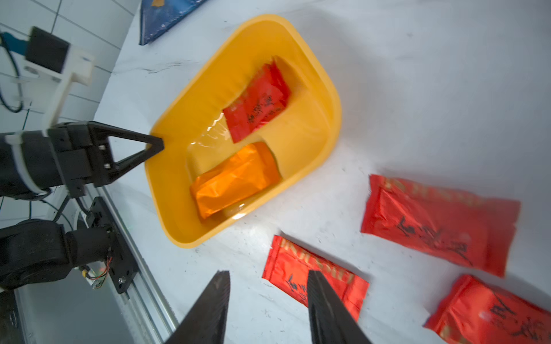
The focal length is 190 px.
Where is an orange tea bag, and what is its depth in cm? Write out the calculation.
Pixel: (247, 172)
Endpoints: (194, 198), (273, 158)
Apparent size = sqrt((273 - 194)^2 + (198 - 158)^2) = 89 px
True size ≈ 12.0 cm
Distance from the camera = focal length * true size / apparent size = 190 * 12.0 / 89 = 25.6 cm
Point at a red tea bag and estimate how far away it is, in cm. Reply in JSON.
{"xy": [458, 226], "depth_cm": 15.1}
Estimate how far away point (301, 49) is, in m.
0.177
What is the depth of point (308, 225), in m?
0.223
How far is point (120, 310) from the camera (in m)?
0.371
